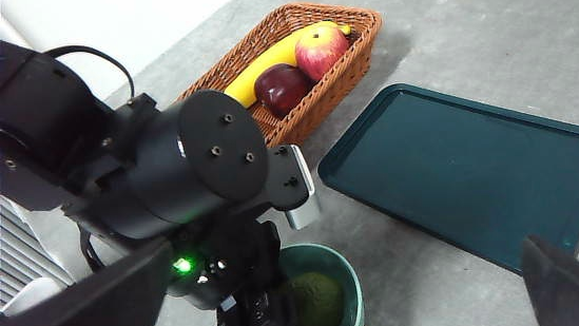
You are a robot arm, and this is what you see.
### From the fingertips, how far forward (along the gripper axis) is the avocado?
0.193 m

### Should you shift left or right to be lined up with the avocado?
left

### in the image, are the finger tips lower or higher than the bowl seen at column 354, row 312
higher

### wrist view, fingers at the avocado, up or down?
down

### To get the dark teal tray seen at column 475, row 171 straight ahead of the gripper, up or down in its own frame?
down

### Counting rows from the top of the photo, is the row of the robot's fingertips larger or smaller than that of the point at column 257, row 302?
smaller

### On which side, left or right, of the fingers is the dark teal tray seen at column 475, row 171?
right

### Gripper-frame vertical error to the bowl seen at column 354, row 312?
down: 0.192 m

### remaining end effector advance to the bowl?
0.196 m

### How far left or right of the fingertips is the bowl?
right: 0.007 m

